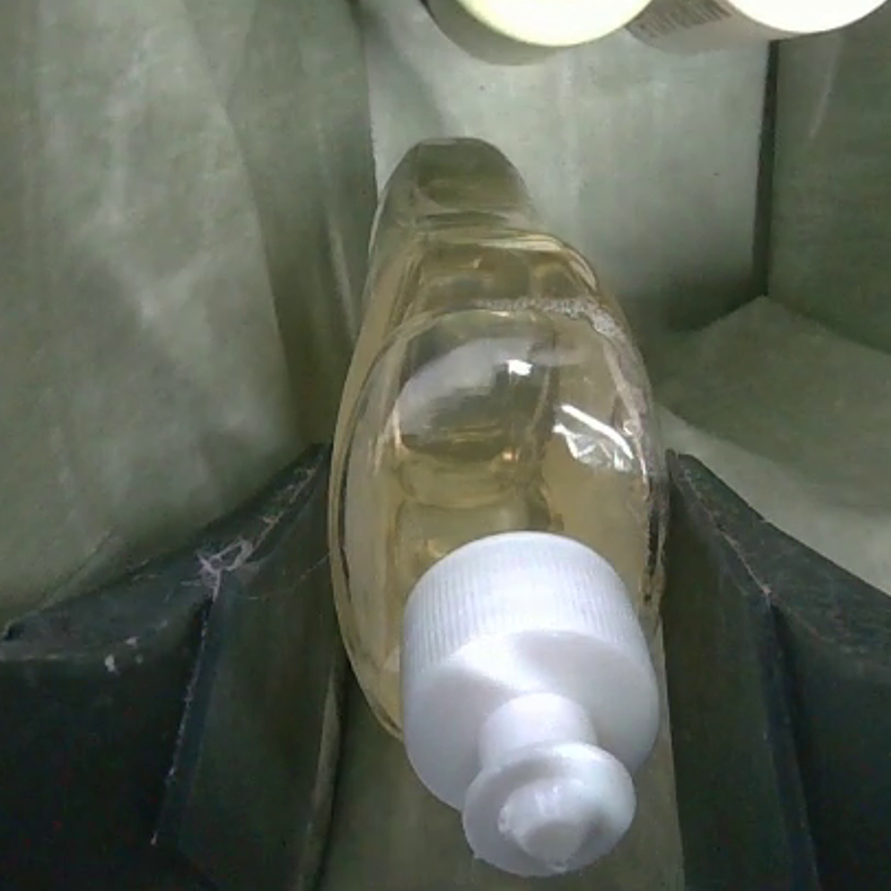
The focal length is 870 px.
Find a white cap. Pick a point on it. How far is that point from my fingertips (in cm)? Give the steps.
Where the fingertips would meet: pixel (497, 466), depth ~ 14.9 cm
White cap: pixel (532, 694), depth ~ 9.5 cm
Ahead = object depth - fingertip depth = 9.5 - 14.9 = -5.4 cm
Right of the fingertips ~ 0.5 cm
Down from the fingertips ~ 1.9 cm
Distance = sqrt(ahead**2 + right**2 + down**2) = sqrt((-5.4)**2 + 0.5**2 + 1.9**2) = 5.7 cm
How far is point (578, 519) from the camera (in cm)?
12.2
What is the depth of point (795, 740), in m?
0.07
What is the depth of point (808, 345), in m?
0.29
